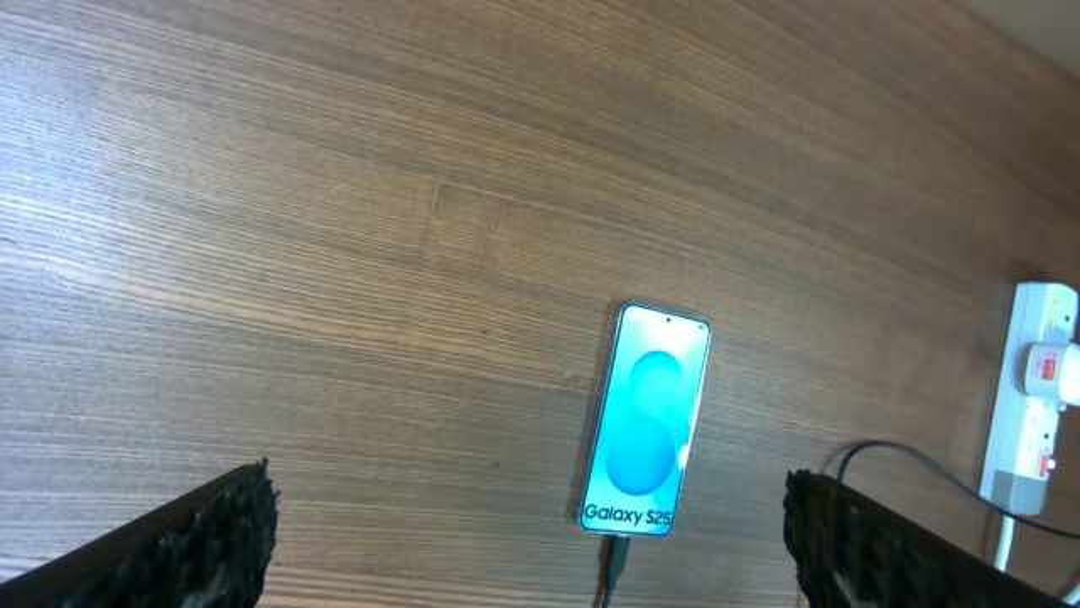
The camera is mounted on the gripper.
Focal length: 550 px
The length of the phone is what? Reply in plain English.
14.5 centimeters end to end.

